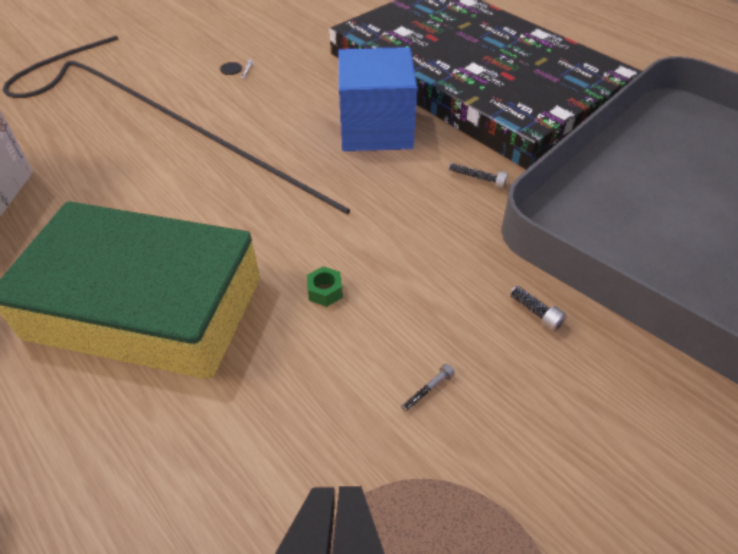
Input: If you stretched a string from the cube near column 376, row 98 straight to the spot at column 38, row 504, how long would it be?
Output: about 29.5 cm
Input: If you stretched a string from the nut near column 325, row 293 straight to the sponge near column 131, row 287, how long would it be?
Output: about 9.9 cm
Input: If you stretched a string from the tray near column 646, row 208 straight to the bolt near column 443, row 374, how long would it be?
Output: about 18.6 cm
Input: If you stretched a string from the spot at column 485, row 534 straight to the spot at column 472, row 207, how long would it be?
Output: about 20.7 cm
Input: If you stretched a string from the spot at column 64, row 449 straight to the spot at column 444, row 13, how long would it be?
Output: about 43.5 cm
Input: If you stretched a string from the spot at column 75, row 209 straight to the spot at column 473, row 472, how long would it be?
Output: about 25.3 cm
